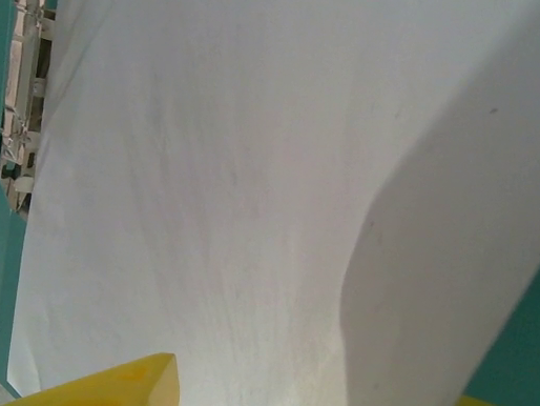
At which pixel can you see the paper, and how far away, in m? Format: JSON
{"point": [229, 169], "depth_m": 0.146}
delta depth the surface at 251,181 vs the surface at 448,297, in m? Format: JSON
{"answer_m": 0.022}
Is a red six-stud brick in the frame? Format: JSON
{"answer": false}
depth from camera for the surface at 430,204
Answer in m. Format: JSON
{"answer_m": 0.120}
